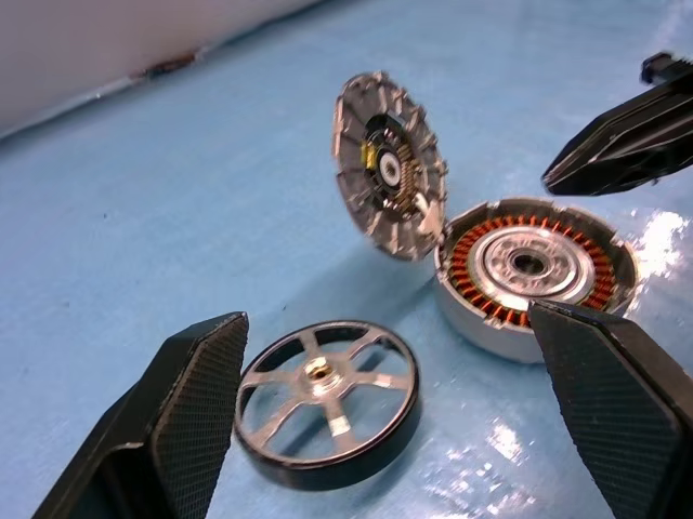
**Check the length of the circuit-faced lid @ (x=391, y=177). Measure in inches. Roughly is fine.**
I make the circuit-faced lid @ (x=391, y=177) about 4 inches.

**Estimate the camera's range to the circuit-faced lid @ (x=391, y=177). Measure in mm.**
It's roughly 212 millimeters from the lens.

